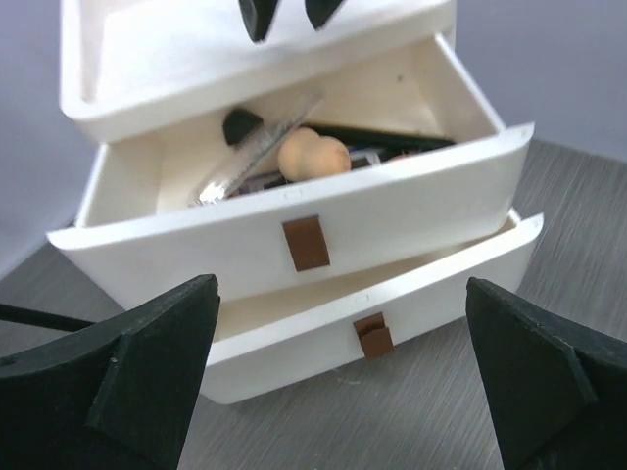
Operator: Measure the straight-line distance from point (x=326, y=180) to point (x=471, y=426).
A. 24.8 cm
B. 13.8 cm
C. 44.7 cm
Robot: A
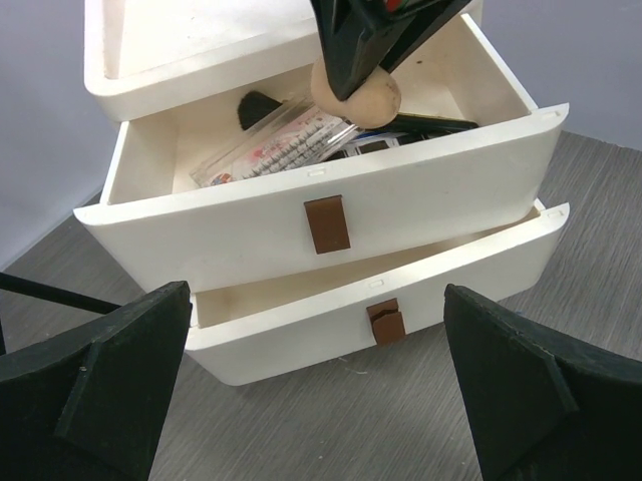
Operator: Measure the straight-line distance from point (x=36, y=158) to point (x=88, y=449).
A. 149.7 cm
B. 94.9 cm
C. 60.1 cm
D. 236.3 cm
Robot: C
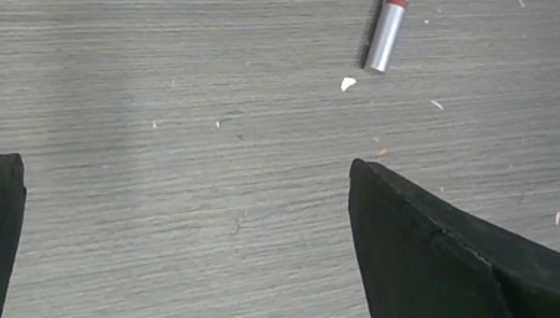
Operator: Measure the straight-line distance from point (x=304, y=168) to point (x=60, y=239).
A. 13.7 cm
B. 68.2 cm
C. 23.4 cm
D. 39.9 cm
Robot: A
